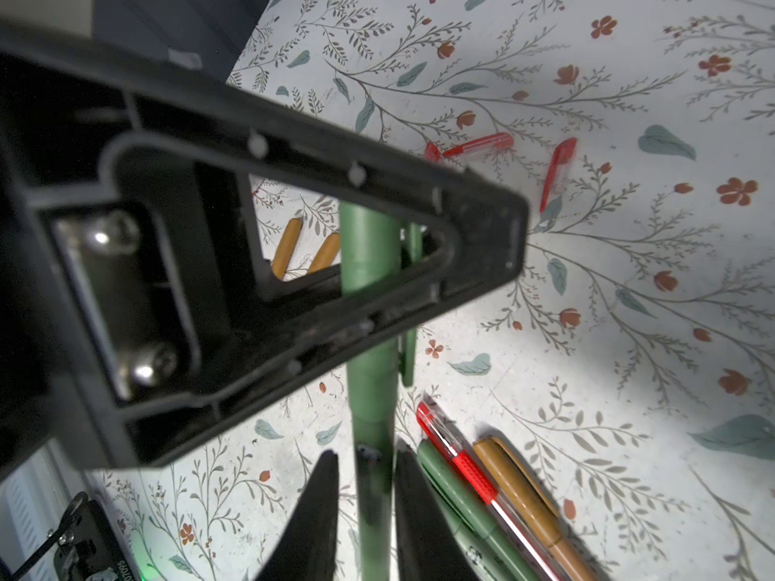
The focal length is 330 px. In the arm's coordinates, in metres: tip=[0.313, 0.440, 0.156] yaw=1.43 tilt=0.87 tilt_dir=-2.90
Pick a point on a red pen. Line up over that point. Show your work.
Red pen: pixel (444, 436)
Spot straight below the gripper: (371, 471)
Offset right in the image ≈ -0.008 m (measured parallel to the ground, though from here the point appears right of the landing spot)
Offset up in the image ≈ -0.002 m
Image right, in the arm's axes = (cos(yaw), sin(yaw)) = (cos(1.43), sin(1.43)) = (0.140, 0.990)
Image up, in the arm's axes = (-sin(yaw), cos(yaw)) = (-0.990, 0.140)
Move = offset right × image right + offset up × image up = -0.008 × (0.140, 0.990) + (-0.002) × (-0.990, 0.140) = (0.001, -0.008) m
Goal = tip + move = (0.313, 0.440) + (0.001, -0.008) = (0.314, 0.432) m
Distance to move = √(0.001² + (-0.008)²) = 0.008 m
Lined up already (within 0.02 m)? 0.008 < 0.02, so yes
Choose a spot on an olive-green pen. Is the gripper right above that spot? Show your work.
Olive-green pen: pixel (483, 523)
Spot straight below the gripper: (371, 471)
Offset right in the image ≈ 0.012 m
Offset up in the image ≈ -0.045 m
Image right, in the arm's axes = (cos(yaw), sin(yaw)) = (cos(1.43), sin(1.43)) = (0.140, 0.990)
Image up, in the arm's axes = (-sin(yaw), cos(yaw)) = (-0.990, 0.140)
Move = offset right × image right + offset up × image up = 0.012 × (0.140, 0.990) + (-0.045) × (-0.990, 0.140) = (0.046, 0.006) m
Goal = tip + move = (0.313, 0.440) + (0.046, 0.006) = (0.359, 0.446) m
Distance to move = √(0.046² + 0.006²) = 0.046 m
Lined up (within 0.02 m)? 0.046 ≥ 0.02, so no
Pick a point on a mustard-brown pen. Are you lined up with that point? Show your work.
Mustard-brown pen: pixel (537, 511)
Spot straight below the gripper: (371, 471)
Offset right in the image ≈ 0.042 m
Offset up in the image ≈ -0.035 m
Image right, in the arm's axes = (cos(yaw), sin(yaw)) = (cos(1.43), sin(1.43)) = (0.140, 0.990)
Image up, in the arm's axes = (-sin(yaw), cos(yaw)) = (-0.990, 0.140)
Move = offset right × image right + offset up × image up = 0.042 × (0.140, 0.990) + (-0.035) × (-0.990, 0.140) = (0.041, 0.037) m
Goal = tip + move = (0.313, 0.440) + (0.041, 0.037) = (0.354, 0.477) m
Distance to move = √(0.041² + 0.037²) = 0.055 m
Lined up (within 0.02 m)? 0.055 ≥ 0.02, so no
